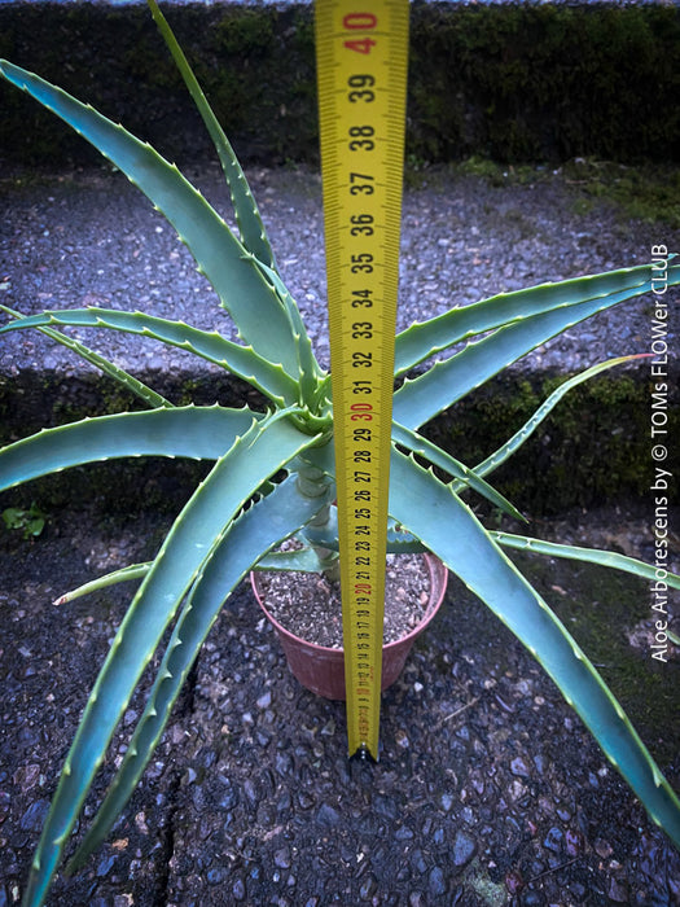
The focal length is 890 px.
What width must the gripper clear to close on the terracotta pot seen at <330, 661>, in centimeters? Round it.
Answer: Best guess: 11 cm.
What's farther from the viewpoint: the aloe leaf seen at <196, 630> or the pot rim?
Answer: Farther: the pot rim
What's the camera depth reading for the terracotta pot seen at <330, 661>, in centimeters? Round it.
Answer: 54 cm, roughly.
